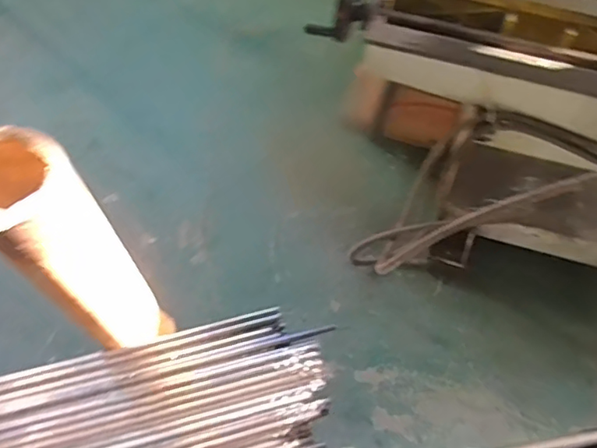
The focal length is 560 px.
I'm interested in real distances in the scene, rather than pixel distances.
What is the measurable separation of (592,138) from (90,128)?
1.523 meters

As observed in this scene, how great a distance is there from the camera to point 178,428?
73.7 centimetres

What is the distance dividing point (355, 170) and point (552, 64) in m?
0.658

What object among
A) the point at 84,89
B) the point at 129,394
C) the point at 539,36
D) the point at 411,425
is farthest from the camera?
the point at 84,89

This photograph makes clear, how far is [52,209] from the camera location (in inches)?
18.71

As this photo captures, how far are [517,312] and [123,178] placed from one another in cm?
116.8

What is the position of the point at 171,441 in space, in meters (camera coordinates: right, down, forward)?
(-0.161, 0.276, 0.733)

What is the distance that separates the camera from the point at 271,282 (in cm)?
151.4

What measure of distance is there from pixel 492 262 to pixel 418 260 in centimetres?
20.7

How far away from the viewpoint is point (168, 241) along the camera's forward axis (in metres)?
1.589

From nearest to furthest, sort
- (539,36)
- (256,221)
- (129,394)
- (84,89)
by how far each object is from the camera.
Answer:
1. (129,394)
2. (539,36)
3. (256,221)
4. (84,89)

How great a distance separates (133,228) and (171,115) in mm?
382

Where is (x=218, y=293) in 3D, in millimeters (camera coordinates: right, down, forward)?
(-211, 182, 1503)

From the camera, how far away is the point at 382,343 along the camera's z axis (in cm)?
146.4

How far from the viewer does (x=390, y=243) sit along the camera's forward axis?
128.8 cm

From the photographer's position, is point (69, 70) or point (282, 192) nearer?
point (282, 192)

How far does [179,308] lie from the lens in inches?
59.70

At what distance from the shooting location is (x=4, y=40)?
194.8cm

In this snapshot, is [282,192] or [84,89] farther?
[84,89]

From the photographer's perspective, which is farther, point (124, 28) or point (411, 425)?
point (124, 28)

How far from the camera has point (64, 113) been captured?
74.60 inches

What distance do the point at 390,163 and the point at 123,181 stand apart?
799mm

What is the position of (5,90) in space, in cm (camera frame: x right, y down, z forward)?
(-96.6, -44.3, 187.5)
